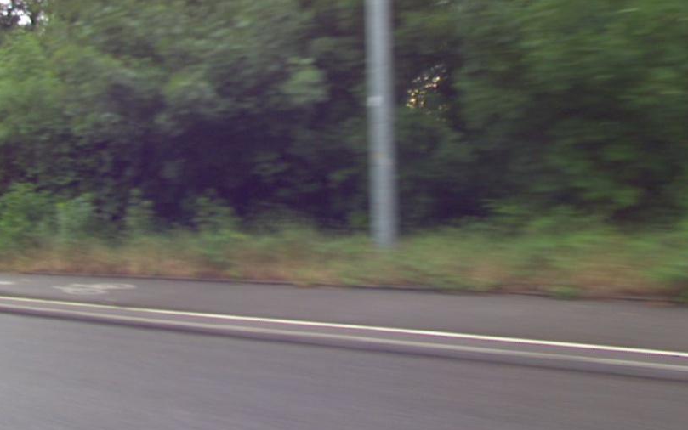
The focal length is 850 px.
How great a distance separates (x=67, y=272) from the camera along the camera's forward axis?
14.7 metres

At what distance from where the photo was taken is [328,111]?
15722mm

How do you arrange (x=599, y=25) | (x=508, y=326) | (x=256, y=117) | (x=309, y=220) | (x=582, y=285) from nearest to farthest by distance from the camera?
1. (x=508, y=326)
2. (x=582, y=285)
3. (x=599, y=25)
4. (x=256, y=117)
5. (x=309, y=220)

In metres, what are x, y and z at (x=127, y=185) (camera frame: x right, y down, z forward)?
(-4.29, -0.56, 16.44)

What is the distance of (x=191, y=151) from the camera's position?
50.4ft

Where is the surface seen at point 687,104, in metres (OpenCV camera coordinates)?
(4.15, -1.34, 11.54)

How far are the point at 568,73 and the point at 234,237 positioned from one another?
5.35m

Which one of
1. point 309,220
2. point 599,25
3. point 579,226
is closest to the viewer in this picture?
point 599,25

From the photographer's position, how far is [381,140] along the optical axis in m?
12.6

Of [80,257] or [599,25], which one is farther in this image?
[80,257]

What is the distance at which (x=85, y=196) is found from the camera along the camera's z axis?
55.3 ft

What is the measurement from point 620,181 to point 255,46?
5665 millimetres

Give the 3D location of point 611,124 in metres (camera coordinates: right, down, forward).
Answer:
(3.50, -1.19, 12.34)

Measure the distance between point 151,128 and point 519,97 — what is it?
600cm

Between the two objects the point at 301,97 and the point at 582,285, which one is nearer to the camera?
the point at 582,285

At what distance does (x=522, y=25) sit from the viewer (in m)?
12.1

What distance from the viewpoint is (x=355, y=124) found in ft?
45.4

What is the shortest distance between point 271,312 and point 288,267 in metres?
2.22

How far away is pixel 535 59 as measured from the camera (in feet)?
39.7

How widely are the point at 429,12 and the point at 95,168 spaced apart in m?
7.44

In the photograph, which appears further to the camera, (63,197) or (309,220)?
(63,197)

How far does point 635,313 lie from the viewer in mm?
9620

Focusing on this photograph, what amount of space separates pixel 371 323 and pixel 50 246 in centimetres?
831
